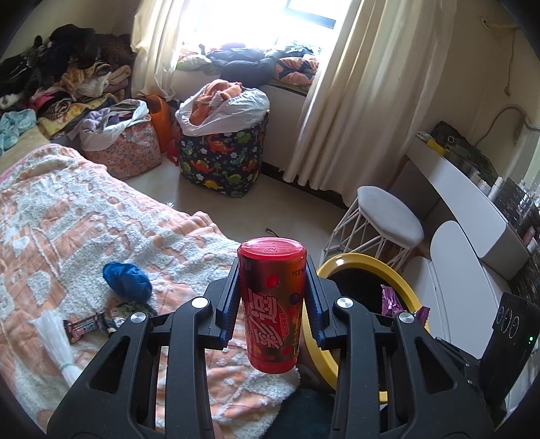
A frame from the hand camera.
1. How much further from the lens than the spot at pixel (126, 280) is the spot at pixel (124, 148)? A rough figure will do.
77 cm.
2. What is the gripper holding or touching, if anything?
The gripper is holding a red, bottle-shaped container with a red lid between its black fingers.
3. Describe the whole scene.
A black gripper holds a red container up in a cluttered bedroom. A bed with a pink and white patterned cover is on the left with a few small items on it, and a yellow-rimmed bin and a stool are on the right. Piles of clothes and stuffed bags sit at the back, near a bright window with cream curtains.
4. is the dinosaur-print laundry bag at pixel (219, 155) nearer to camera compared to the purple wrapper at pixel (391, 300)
No.
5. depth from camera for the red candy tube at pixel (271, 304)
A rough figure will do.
9 cm.
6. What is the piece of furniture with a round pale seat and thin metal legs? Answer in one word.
Stool
